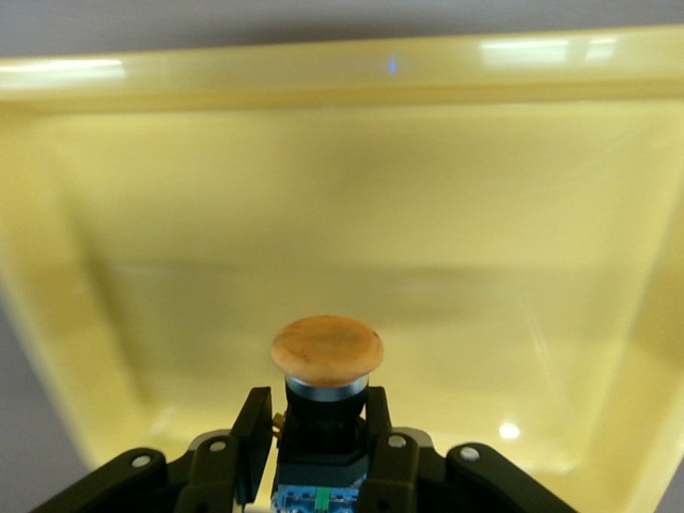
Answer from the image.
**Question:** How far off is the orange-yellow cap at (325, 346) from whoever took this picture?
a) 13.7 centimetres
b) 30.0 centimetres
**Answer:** a

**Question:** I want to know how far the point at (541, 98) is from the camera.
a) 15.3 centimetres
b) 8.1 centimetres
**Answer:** a

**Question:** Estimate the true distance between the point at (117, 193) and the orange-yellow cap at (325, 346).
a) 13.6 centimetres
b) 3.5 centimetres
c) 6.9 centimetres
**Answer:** a

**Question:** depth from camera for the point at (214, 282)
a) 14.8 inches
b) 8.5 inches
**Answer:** b

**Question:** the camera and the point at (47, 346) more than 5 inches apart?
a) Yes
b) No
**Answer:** a

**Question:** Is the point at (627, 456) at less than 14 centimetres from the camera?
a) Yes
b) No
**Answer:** b

